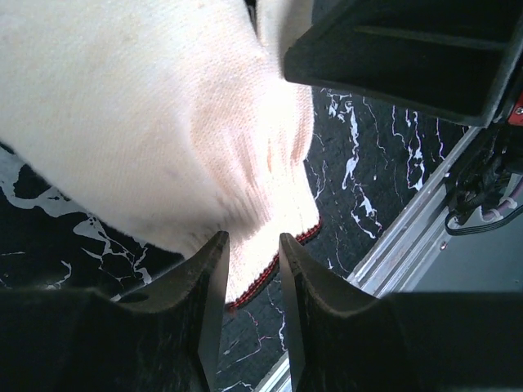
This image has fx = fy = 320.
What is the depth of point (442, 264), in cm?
33.6
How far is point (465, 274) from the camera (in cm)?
38.9
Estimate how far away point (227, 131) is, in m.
0.132
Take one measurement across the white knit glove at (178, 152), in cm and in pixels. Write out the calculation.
Physical size: about 11.7 cm
Endpoints: (16, 152), (306, 152)
Size in the image = 306 - 16 = 290 px
